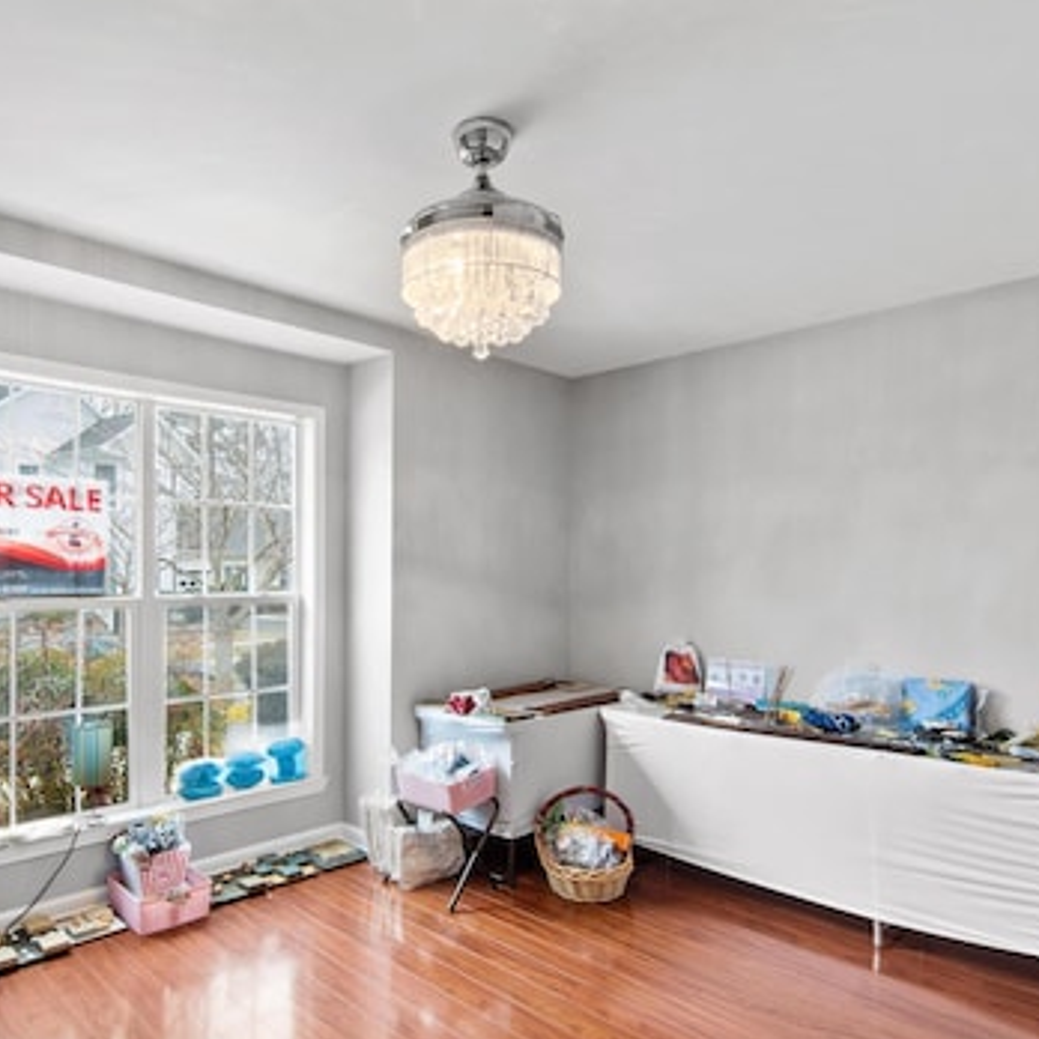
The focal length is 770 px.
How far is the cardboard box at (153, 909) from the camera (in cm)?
303.3
